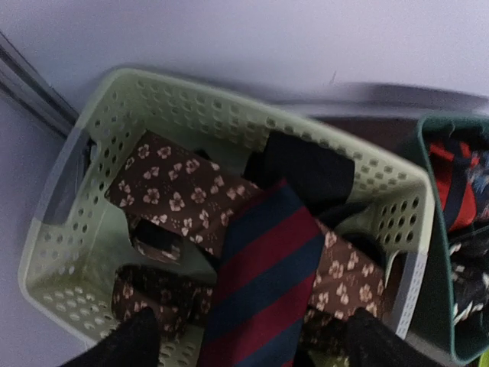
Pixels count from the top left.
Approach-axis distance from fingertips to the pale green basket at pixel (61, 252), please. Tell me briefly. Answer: 3.0 inches or so.
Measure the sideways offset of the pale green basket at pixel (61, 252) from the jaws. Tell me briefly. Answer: Roughly 6.7 inches to the left.
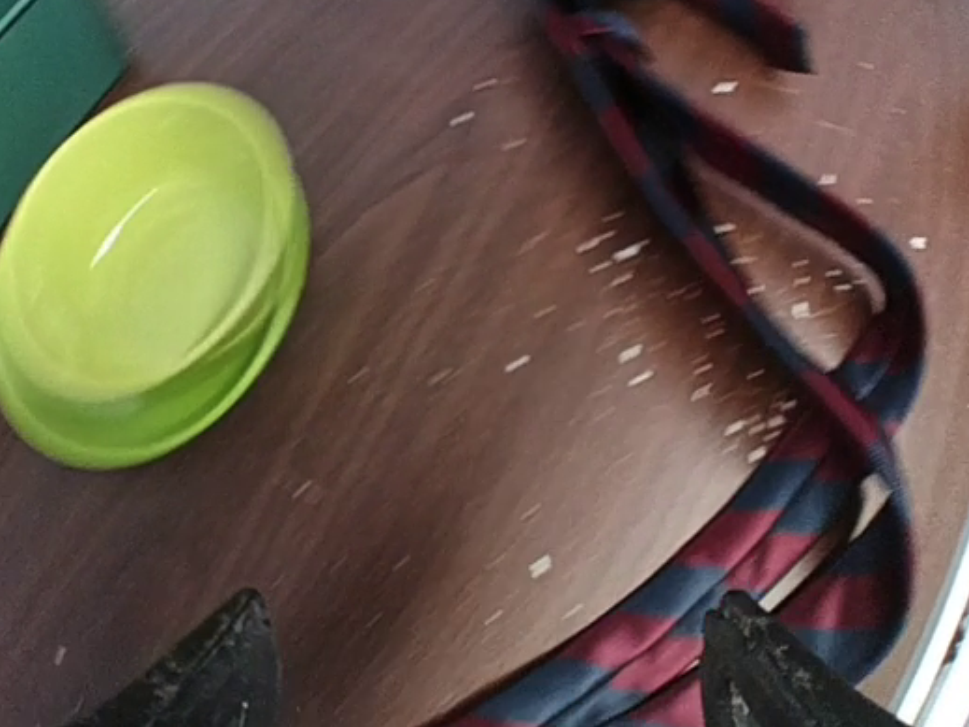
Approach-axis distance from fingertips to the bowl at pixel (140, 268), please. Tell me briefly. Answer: 5.7 inches or so.
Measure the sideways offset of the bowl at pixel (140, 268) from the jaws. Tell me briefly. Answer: Roughly 5.4 inches to the left.
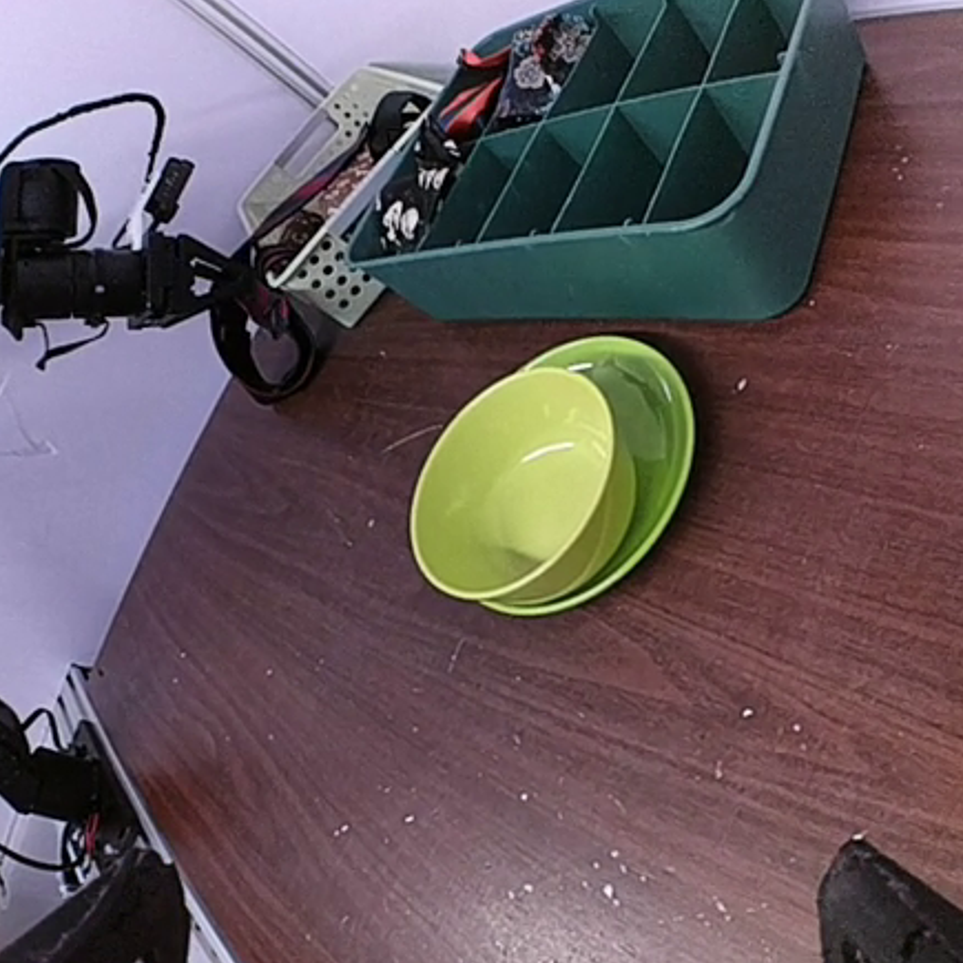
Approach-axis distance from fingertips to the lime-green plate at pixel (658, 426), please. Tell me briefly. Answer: 10.4 inches or so.
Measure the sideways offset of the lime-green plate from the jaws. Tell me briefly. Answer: Roughly 3.0 inches to the right.
